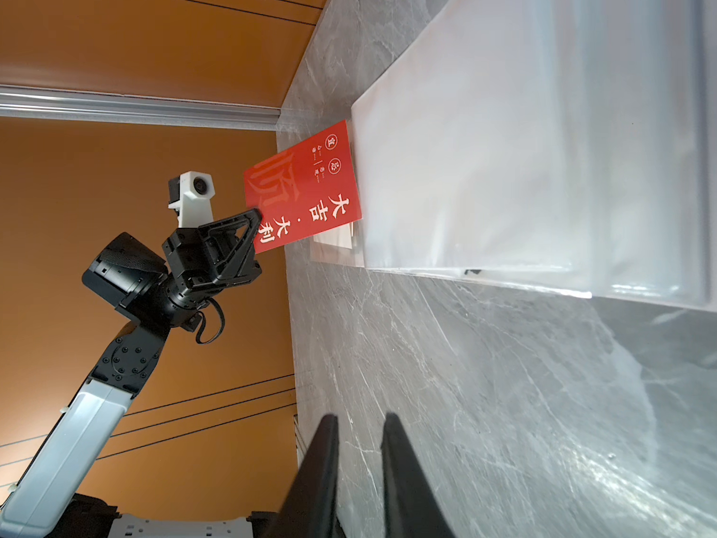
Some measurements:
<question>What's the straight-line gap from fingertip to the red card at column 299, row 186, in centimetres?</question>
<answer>27.2</answer>
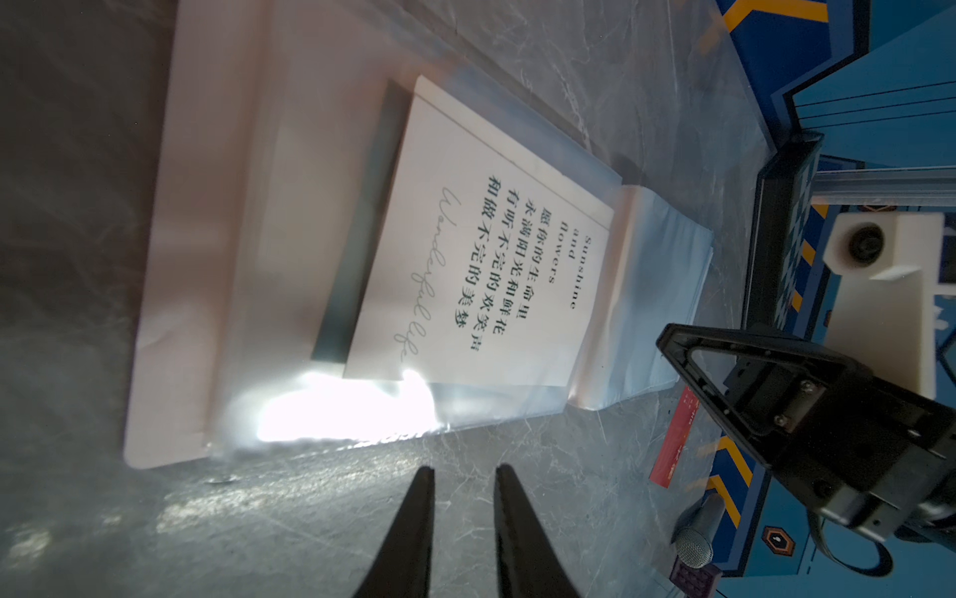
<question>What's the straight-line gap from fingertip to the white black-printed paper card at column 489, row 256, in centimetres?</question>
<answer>8.3</answer>
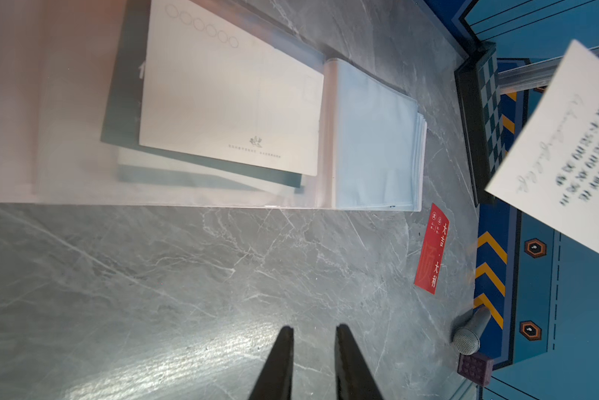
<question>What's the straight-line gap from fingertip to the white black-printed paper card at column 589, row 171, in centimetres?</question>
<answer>20.3</answer>
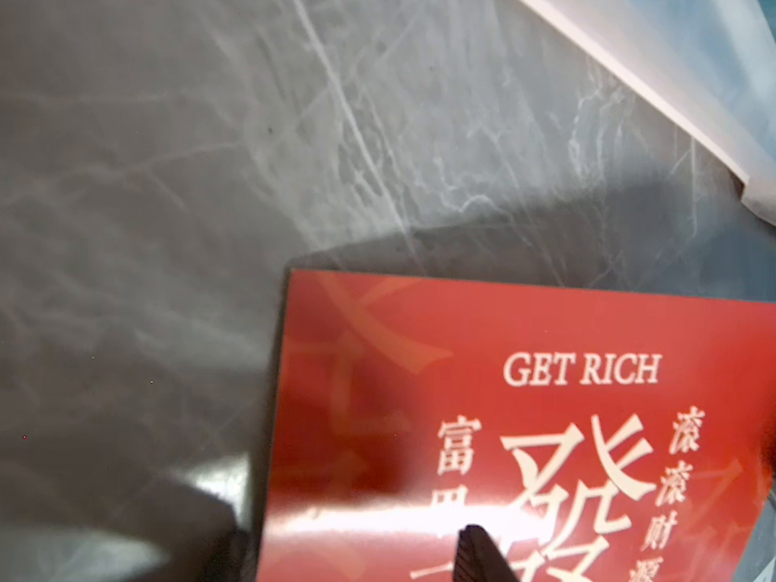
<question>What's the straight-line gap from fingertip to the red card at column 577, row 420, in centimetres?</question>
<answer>5.6</answer>
